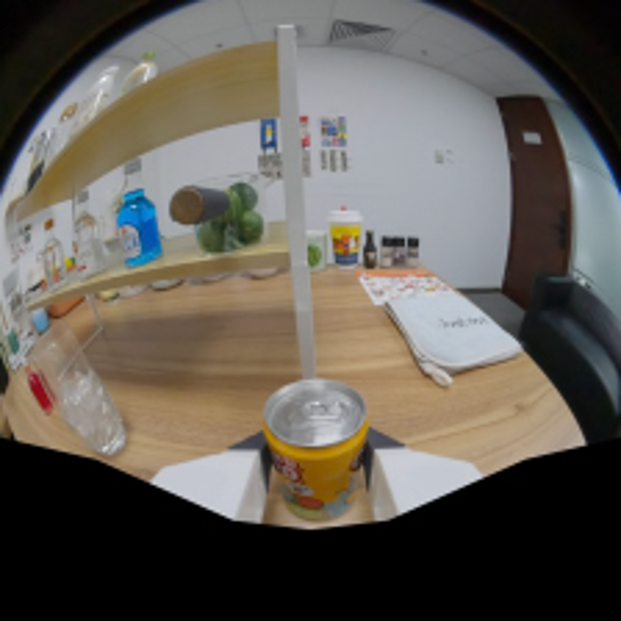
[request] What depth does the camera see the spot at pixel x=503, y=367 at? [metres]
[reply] 0.246 metres
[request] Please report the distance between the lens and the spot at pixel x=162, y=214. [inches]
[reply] 68.0 inches
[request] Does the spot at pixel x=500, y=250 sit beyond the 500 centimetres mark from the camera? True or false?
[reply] false
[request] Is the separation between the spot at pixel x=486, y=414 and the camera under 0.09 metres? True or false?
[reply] false
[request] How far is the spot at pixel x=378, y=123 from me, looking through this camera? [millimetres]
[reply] 1479 millimetres
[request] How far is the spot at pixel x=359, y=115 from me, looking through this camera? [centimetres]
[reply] 144.5 centimetres
